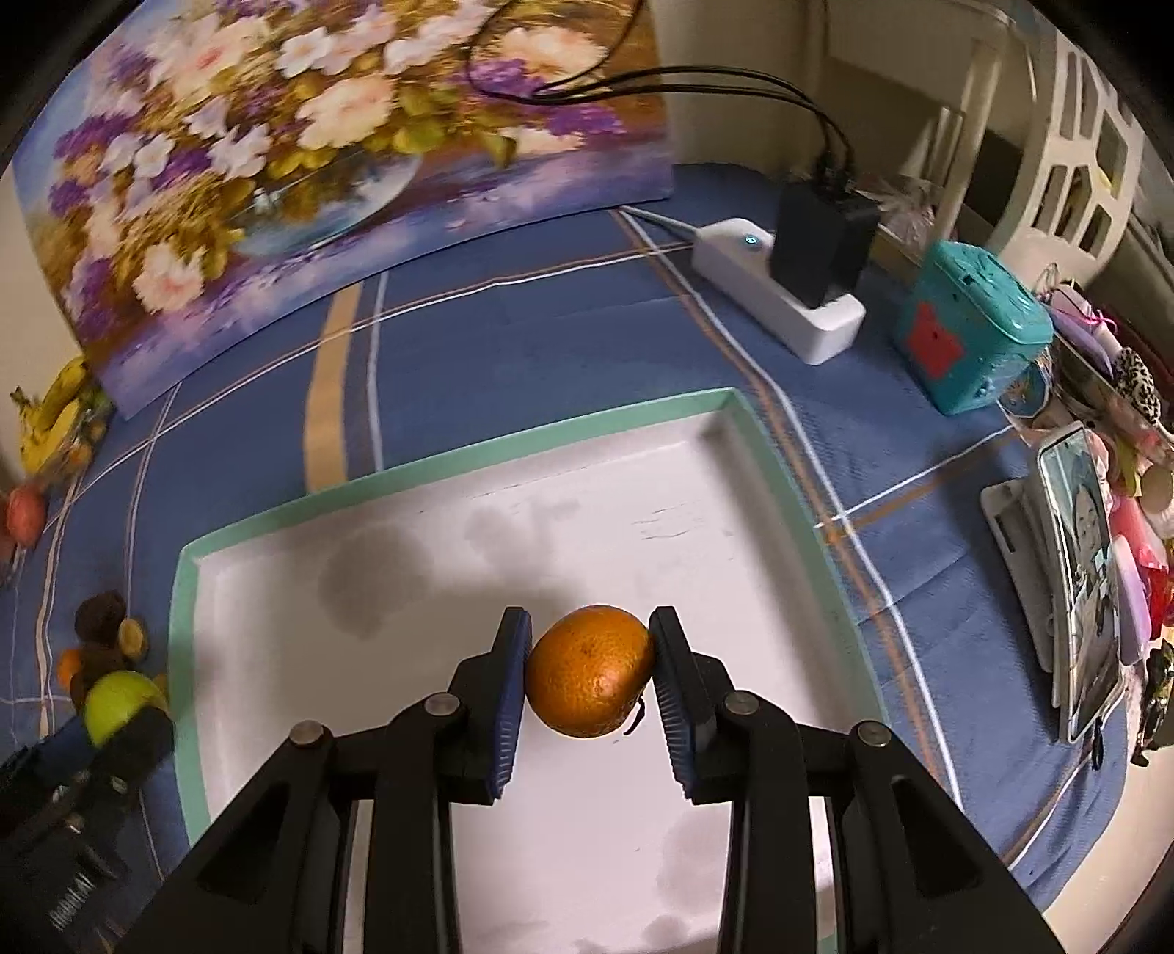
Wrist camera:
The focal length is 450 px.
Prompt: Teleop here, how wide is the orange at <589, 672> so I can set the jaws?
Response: ~2.9 centimetres

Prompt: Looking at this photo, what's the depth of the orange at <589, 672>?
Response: ~9.7 centimetres

